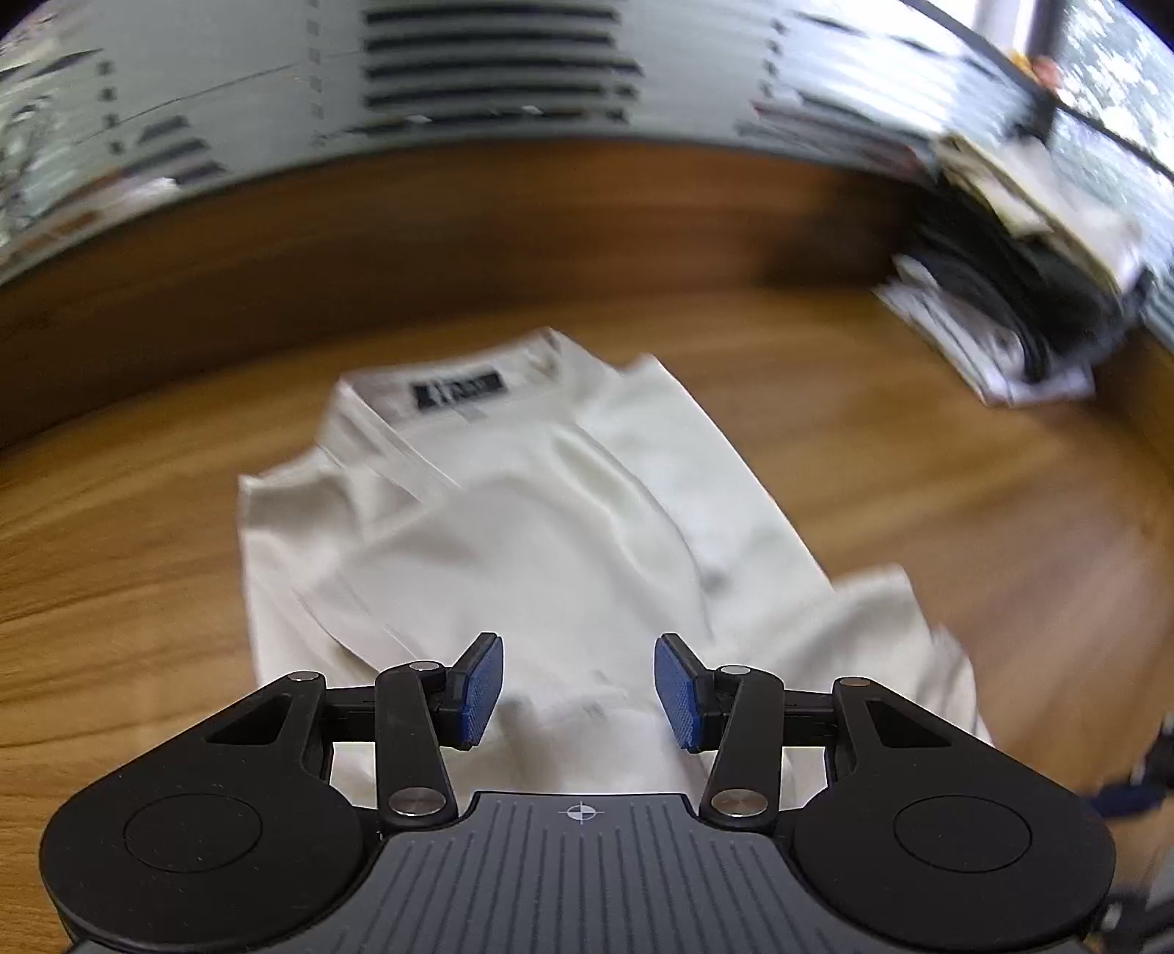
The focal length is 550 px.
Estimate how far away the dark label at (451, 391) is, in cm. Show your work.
Real span ≈ 4.7 cm
Endpoints: (415, 397), (503, 383)
Span in pixels = √((503 − 415)² + (397 − 383)²) = 89 px
Depth = focal length × real span / span in pixels = 550 × 4.7 / 89 = 29.0 cm
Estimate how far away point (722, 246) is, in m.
0.361
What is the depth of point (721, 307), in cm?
37.2
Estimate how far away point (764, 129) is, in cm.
29.7
